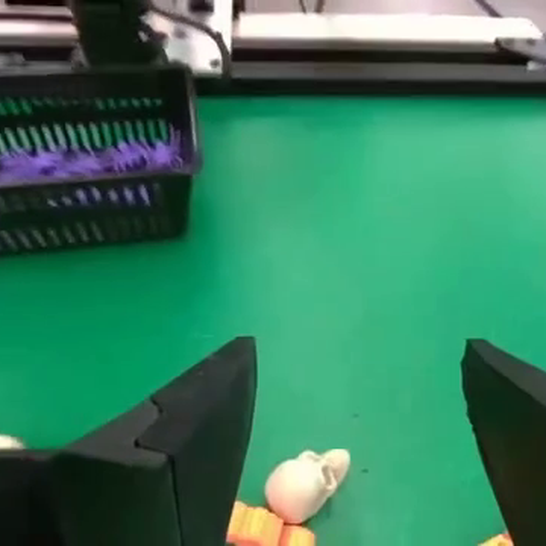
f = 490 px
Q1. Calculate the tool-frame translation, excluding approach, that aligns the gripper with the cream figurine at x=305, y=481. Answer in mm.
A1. Left: 15 mm / down: 71 mm

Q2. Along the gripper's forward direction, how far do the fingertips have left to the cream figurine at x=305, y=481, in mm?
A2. 38 mm

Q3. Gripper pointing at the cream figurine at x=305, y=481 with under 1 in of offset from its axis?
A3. No

